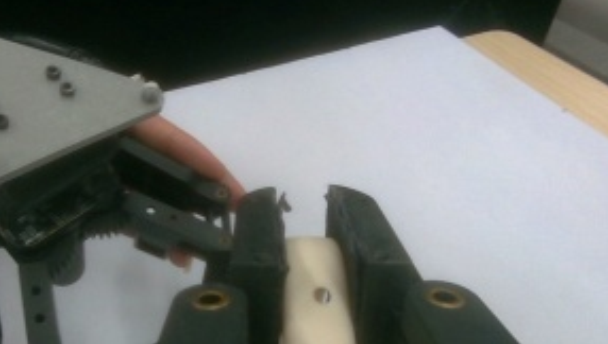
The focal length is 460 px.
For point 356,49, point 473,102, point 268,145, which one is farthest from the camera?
point 356,49

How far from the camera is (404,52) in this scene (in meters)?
0.531

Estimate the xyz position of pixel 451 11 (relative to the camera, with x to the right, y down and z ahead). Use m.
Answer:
(0.410, -0.448, 1.357)

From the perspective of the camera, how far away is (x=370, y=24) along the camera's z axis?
117.7 centimetres

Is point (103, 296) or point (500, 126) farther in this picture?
point (500, 126)

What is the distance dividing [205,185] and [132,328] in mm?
133

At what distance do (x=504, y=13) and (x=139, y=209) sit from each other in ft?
4.911

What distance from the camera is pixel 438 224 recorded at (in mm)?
344

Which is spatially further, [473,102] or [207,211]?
[473,102]

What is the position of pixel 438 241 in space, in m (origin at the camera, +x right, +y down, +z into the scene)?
(0.094, 0.049, 0.332)

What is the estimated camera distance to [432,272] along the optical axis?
311 millimetres

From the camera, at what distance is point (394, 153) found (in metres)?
0.403

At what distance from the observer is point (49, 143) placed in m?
0.135

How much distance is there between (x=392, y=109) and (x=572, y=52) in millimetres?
1722

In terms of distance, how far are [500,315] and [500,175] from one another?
0.132 metres

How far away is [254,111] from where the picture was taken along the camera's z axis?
452 millimetres

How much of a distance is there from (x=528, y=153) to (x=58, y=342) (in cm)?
37.6

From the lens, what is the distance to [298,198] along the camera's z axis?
0.363 m

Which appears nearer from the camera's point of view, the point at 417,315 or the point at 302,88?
the point at 417,315

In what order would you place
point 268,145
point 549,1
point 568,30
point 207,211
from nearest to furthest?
point 207,211, point 268,145, point 549,1, point 568,30

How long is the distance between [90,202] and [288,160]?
235 mm

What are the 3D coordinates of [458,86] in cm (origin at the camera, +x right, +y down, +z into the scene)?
(15.2, -8.5, 47.9)

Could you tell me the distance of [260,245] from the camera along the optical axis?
0.079m
